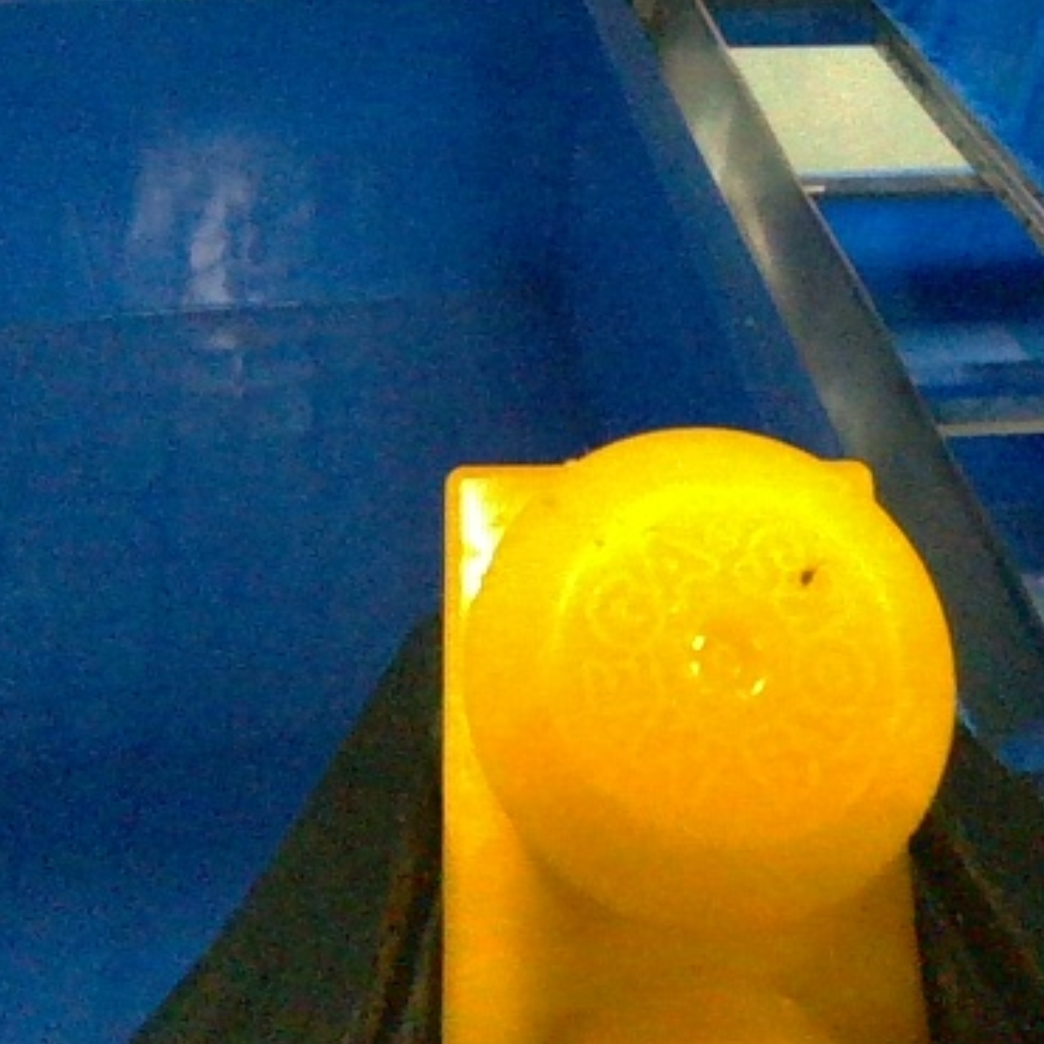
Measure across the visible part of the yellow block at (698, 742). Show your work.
Physical span ≈ 3.2 cm
Edges: (446, 742), (949, 742)
Apparent span = 949 - 446 = 503 px
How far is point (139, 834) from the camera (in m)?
0.38
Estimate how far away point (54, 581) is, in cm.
45.1
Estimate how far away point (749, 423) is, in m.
0.30
